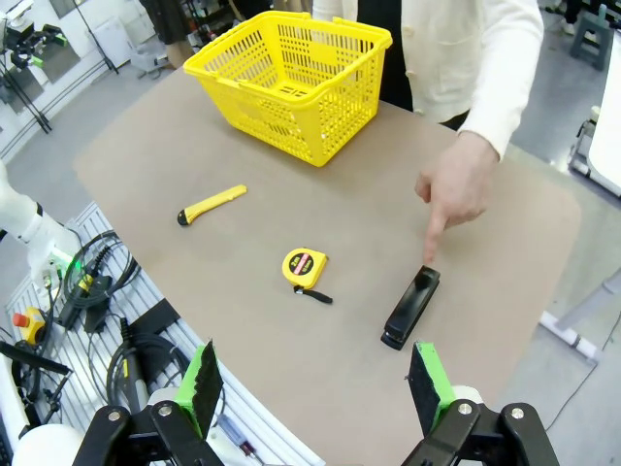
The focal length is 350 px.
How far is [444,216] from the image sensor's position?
415 millimetres

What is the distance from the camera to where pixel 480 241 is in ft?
1.68

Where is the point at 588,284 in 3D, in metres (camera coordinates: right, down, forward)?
(1.279, 0.195, 1.259)

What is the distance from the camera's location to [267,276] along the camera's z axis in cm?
55.6

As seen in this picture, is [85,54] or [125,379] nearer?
[125,379]

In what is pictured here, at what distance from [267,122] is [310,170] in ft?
0.39

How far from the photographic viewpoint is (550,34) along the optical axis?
2304mm

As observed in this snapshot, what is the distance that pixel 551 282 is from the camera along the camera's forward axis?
1.485 ft

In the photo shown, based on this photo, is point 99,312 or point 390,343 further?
point 99,312

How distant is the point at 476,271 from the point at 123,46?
4.17 meters

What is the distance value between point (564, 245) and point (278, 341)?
485mm

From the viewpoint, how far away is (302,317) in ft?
1.67

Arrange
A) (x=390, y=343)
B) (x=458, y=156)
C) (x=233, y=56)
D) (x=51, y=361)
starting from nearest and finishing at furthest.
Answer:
(x=458, y=156) < (x=390, y=343) < (x=51, y=361) < (x=233, y=56)

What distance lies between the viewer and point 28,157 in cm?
292.7

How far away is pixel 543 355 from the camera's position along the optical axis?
1183 mm

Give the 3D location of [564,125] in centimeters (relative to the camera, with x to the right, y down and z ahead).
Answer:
(160.9, -74.3, 174.2)

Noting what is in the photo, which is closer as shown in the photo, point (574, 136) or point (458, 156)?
point (458, 156)

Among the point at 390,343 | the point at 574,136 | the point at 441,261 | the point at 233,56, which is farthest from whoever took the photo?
the point at 574,136

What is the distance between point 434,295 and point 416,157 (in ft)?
0.88

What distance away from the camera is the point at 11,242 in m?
2.23

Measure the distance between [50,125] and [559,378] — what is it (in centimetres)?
491.6

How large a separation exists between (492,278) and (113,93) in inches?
149.94

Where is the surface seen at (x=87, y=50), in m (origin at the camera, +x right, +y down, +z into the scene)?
(-2.617, -2.247, 3.102)
